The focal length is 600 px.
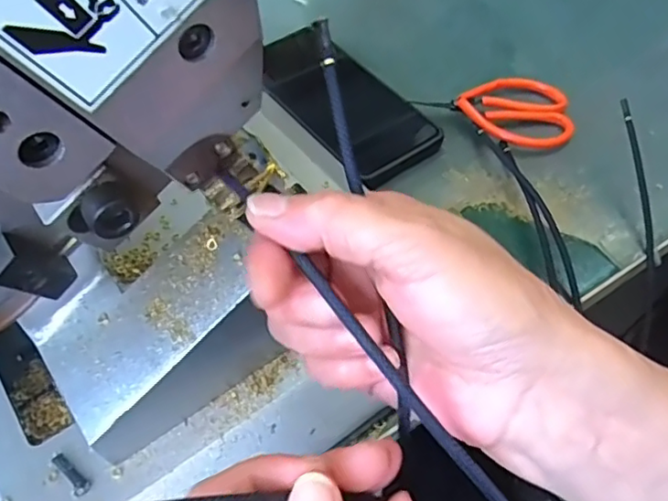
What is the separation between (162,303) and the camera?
10.07 inches

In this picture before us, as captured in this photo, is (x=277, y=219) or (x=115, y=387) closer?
(x=277, y=219)

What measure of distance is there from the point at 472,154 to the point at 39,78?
1.115ft

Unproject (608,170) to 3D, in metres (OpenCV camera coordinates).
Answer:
(0.188, -0.055, 0.414)

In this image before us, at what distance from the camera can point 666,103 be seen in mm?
459

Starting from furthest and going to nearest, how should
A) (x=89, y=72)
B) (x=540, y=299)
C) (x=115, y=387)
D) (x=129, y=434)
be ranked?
(x=129, y=434) > (x=115, y=387) > (x=540, y=299) > (x=89, y=72)

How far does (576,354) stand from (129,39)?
0.147 meters

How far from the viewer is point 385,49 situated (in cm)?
50.2

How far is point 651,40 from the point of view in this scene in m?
0.500

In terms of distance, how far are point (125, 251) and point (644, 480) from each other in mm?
258

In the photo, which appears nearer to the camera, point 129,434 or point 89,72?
point 89,72

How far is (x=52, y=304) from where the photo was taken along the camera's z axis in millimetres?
269

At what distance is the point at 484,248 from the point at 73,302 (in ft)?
0.615

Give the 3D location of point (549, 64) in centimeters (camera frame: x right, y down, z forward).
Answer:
(17.6, -15.2, 49.1)

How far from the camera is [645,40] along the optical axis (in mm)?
502

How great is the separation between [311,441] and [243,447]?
0.033 metres

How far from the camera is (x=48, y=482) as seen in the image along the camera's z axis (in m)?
0.269

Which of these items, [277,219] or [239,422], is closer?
[277,219]

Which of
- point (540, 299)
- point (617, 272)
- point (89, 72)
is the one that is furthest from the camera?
point (617, 272)

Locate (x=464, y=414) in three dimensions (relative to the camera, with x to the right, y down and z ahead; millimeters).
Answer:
(40, 51, 186)

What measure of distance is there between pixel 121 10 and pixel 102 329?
0.164m

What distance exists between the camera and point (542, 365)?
6.86 inches

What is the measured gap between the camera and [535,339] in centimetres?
17.1
